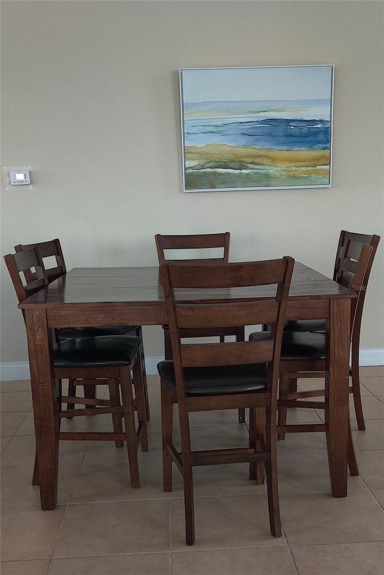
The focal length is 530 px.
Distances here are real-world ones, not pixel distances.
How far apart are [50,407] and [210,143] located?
198 cm

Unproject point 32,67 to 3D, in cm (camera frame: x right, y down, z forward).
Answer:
(-98, -135, 329)

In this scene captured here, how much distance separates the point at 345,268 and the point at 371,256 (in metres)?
0.21

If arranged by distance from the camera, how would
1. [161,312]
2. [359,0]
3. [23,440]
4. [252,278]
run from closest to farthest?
[252,278]
[161,312]
[23,440]
[359,0]

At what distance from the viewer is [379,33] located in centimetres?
331

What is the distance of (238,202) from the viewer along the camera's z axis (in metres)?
3.44

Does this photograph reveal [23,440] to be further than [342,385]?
Yes

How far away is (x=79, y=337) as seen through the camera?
2.71 metres

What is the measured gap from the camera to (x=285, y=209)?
11.3 feet

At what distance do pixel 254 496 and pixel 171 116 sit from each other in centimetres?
229

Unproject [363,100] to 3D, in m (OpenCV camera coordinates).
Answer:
(1.08, -1.17, 3.35)

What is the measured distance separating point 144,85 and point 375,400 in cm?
234

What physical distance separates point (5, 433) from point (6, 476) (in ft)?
1.53

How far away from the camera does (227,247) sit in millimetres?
3096

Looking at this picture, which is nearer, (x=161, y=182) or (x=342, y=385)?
(x=342, y=385)

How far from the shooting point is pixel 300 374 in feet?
8.15

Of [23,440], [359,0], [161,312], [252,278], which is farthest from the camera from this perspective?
[359,0]

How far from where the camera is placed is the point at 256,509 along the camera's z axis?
2006 mm

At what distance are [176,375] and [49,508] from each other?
2.60 ft

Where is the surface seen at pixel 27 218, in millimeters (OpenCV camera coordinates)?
(-1055, -446, 3434)

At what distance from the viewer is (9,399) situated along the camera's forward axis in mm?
3240

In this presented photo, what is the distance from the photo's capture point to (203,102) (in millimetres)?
3281

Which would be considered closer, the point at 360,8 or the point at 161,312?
the point at 161,312
